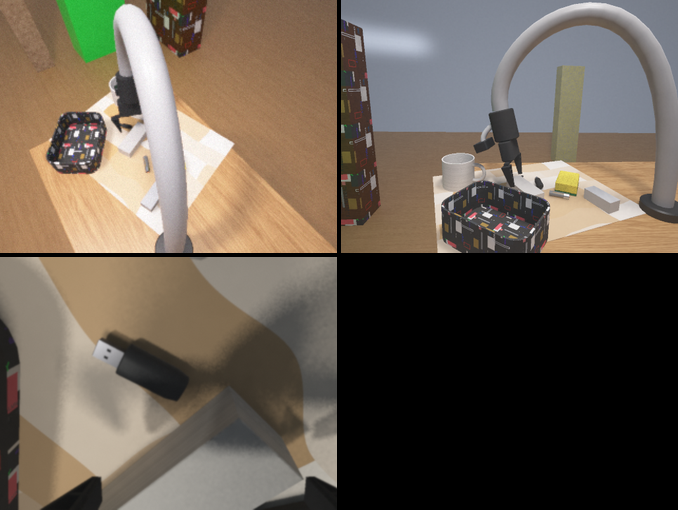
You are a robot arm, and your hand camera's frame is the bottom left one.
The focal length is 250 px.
**the depth at the surface at (147,299)? Reply in plain English.**
4.2 inches, roughly.

**How far away from the viewer does the plug at (143,369) sit? Reply in plain English.**
The plug at (143,369) sits about 4.2 inches away.

**I want to know how far the block at (208,464) is from the camera. Reply in plain English.**
Close to 4.0 inches.

**Estimate depth: the surface at (289,277). Reply in plain English.**
Somewhere near 3.8 inches.

**The plug at (143,369) and the block at (208,464): distance? Reply in plain English.**
Roughly 1.9 inches.

**How much distance lies between the surface at (147,299) and the surface at (336,369), point to point? Reply in plain English.**
Estimated: 3.6 inches.

